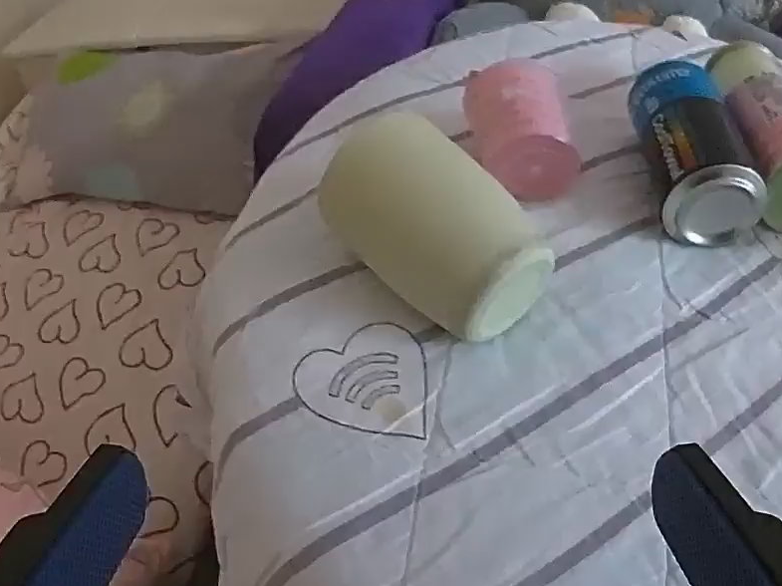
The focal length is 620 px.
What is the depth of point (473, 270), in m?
0.259
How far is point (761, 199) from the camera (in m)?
0.298
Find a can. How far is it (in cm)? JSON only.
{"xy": [698, 158], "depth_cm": 29.8}
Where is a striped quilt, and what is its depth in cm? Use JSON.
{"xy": [444, 559], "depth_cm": 22.6}
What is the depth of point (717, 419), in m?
0.254
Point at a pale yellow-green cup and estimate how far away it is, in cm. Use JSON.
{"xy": [410, 204], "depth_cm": 27.6}
